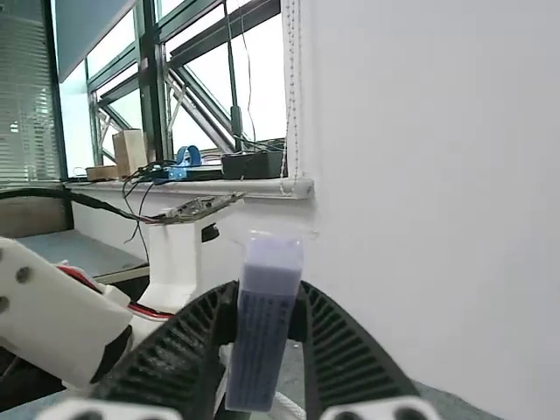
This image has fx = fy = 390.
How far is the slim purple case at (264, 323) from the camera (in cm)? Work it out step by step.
Real size ≈ 1.6 cm
Edges: (237, 319), (287, 328)
Size in pixels = √((287 − 237)² + (328 − 319)²) = 51 px
Depth = focal length × real size ÷ size in pixels = 390 × 1.6 ÷ 51 = 12.2 cm
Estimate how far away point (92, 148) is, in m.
2.551
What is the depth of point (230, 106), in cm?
122.4
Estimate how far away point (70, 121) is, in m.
2.517
